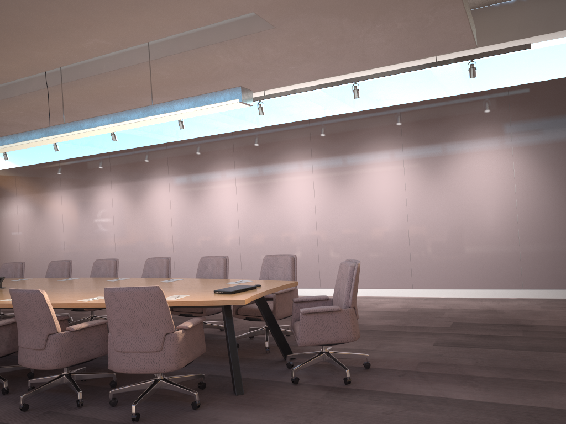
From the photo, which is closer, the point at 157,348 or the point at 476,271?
the point at 157,348

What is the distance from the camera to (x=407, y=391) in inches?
145

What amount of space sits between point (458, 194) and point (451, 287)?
56.1 inches

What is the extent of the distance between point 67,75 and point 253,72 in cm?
214

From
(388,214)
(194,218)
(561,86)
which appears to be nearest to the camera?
(561,86)

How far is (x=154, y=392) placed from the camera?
3.68 metres

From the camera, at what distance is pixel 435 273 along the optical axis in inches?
296

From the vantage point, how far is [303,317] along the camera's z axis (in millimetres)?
3942

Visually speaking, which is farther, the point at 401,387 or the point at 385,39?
the point at 385,39

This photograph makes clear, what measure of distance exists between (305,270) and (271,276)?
117 inches

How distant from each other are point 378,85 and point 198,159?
3653mm

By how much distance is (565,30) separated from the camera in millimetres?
6730

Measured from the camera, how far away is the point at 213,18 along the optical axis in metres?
4.15

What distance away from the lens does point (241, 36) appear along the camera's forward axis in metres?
4.61

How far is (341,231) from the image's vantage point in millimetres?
8194

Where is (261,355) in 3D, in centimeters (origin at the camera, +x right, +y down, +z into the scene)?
(-21, 145, 492)

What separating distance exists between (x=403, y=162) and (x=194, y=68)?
376cm

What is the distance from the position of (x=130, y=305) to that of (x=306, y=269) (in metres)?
5.24

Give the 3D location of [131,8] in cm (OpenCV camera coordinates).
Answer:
(-119, -161, 385)

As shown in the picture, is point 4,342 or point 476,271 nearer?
point 4,342

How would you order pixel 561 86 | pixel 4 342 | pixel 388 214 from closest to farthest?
pixel 4 342, pixel 561 86, pixel 388 214

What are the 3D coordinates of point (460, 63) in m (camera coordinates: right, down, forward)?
(2.76, -2.32, 7.63)

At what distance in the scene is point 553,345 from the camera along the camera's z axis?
4617 millimetres
